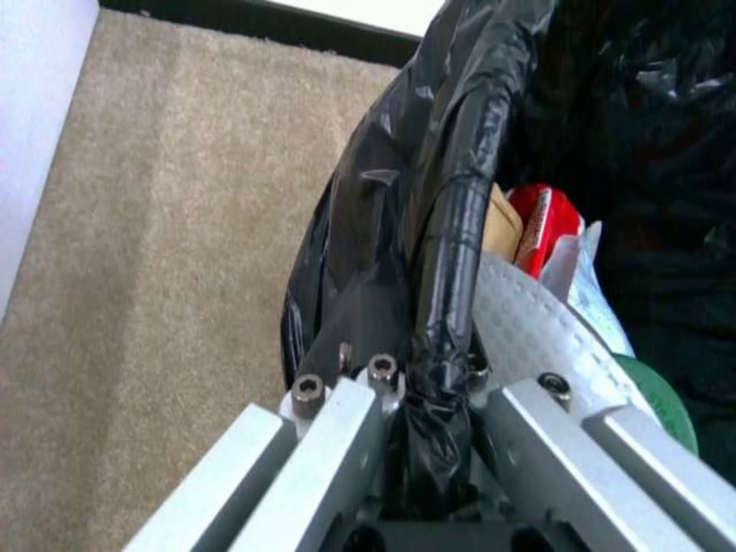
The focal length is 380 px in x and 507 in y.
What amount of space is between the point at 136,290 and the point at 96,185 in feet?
0.39

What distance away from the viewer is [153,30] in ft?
1.82

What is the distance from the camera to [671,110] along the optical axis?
7.03 inches

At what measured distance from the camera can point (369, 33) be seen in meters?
0.62

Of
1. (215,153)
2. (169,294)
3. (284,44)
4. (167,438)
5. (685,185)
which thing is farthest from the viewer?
(284,44)

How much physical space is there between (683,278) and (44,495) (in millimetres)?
506

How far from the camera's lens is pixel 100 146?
1.530ft

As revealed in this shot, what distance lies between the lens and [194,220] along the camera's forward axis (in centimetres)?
46.6

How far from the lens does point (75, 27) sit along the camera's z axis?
1.583ft

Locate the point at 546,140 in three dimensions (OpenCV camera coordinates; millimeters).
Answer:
(104, -59, 217)

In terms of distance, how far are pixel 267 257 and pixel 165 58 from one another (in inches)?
11.23

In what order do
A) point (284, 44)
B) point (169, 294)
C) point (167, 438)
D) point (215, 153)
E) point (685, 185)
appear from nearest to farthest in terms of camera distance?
point (685, 185), point (167, 438), point (169, 294), point (215, 153), point (284, 44)

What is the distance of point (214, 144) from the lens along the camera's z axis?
0.51m

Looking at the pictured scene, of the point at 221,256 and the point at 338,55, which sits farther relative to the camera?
the point at 338,55

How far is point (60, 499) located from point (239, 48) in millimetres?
495

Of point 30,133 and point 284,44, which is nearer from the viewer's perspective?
point 30,133

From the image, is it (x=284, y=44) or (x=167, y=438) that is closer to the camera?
(x=167, y=438)

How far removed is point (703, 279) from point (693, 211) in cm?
2.9

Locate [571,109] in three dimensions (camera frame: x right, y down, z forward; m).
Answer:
(0.112, -0.068, 0.204)

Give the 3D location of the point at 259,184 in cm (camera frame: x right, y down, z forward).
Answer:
(-14.7, -9.3, 50.9)

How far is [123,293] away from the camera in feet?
1.35

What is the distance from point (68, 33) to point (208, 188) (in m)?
0.22

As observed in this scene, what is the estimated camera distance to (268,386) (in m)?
0.42
